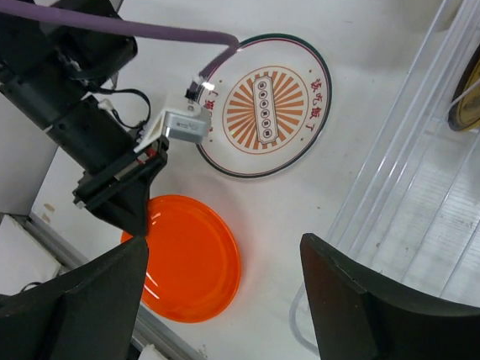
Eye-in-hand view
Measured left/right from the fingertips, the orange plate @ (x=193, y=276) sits 0.043 metres left.
